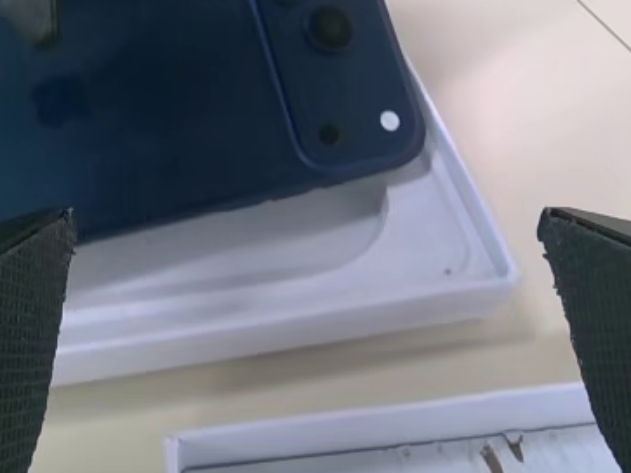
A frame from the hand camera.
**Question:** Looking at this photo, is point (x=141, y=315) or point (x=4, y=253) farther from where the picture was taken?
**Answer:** point (x=141, y=315)

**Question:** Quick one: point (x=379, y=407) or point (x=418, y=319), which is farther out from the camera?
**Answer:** point (x=418, y=319)

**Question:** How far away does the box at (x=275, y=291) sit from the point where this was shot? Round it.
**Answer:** 19 centimetres

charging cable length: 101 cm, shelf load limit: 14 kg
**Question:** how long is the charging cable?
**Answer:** the charging cable is 101 cm long.

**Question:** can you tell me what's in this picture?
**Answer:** a dark blue phone rests in a white tray-like box on a pale surface, with another white box part below it and black textured gripper fingers at either side.

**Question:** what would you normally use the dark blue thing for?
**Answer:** making calls and taking photos

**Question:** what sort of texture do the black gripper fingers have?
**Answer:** a fine grid of small bumps

